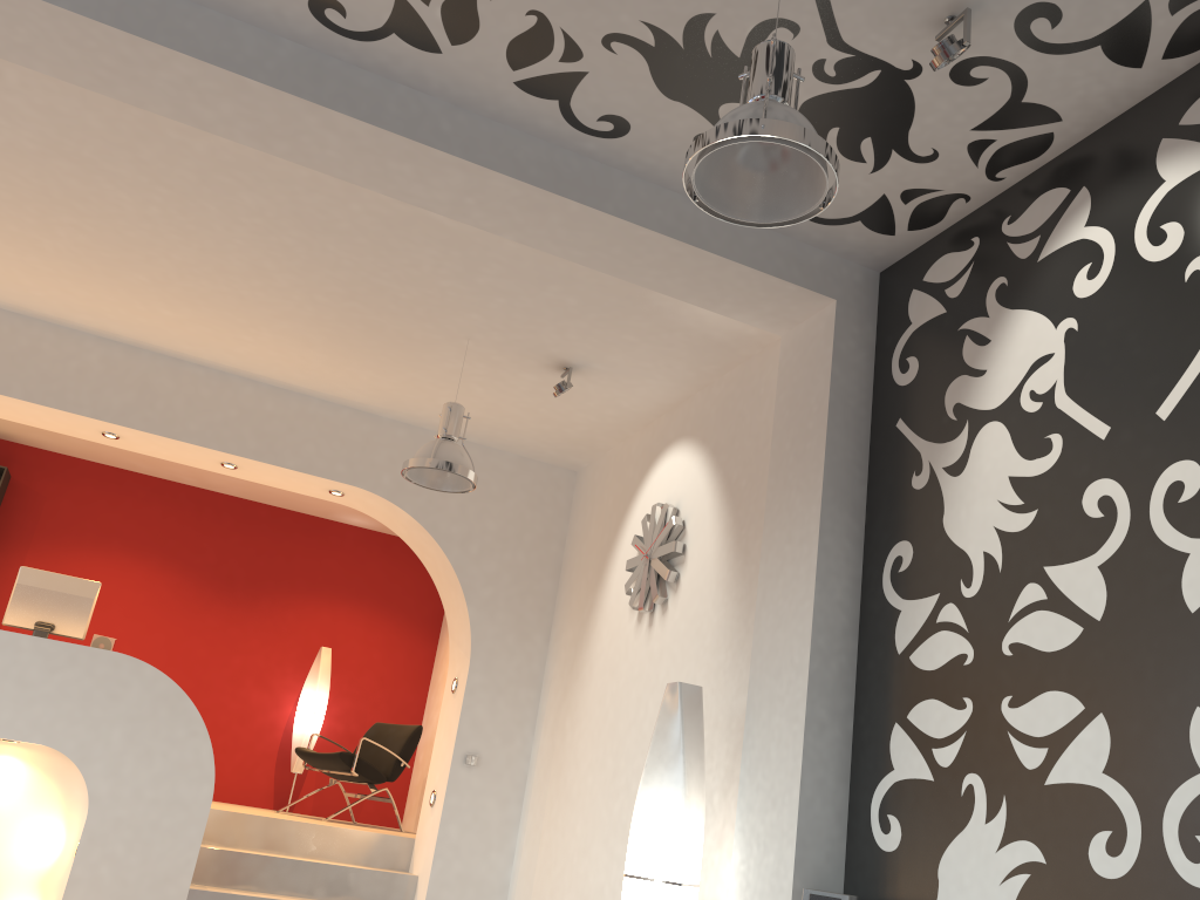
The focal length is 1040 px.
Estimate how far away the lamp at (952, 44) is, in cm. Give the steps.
Edges: (971, 10), (931, 68)
Physical span ~ 20.0 cm
Apparent span = sqrt((971 - 931)**2 + (68 - 10)**2) = 70 px
Depth = focal length * physical span / apparent span = 1040 * 20.0 / 70 = 297.1 cm
